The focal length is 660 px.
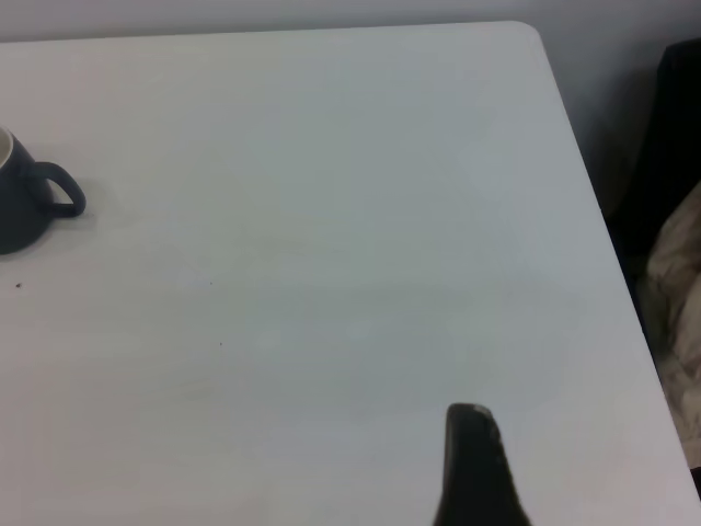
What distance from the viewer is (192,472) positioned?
480 millimetres

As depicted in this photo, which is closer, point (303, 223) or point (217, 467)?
point (217, 467)

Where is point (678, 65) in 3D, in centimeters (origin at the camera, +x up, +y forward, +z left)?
(24.9, 82.1, -40.8)

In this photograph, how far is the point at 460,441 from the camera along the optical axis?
10.9cm

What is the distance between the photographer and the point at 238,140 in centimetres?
66.2

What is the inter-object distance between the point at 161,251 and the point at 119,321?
0.074 metres

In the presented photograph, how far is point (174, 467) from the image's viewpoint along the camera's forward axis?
1.582 ft

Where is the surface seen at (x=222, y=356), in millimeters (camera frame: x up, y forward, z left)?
(-70, 531, 97)

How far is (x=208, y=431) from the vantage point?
497mm

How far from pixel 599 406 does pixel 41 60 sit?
0.656 m

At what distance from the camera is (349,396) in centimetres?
51.1

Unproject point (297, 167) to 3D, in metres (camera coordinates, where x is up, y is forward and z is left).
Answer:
(0.098, 0.642, 0.045)

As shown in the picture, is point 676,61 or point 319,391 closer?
point 319,391

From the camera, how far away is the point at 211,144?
0.659m

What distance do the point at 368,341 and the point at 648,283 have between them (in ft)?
1.637

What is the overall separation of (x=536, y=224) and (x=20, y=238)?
1.477ft

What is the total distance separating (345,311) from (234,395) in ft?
0.368

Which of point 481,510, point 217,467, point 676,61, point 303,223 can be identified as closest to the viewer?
point 481,510

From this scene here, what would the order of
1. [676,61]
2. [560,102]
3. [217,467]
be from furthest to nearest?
[676,61] → [560,102] → [217,467]

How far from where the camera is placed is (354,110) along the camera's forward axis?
0.684m

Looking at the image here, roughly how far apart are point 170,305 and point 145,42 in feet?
1.141

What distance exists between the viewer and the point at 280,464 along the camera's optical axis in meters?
0.483
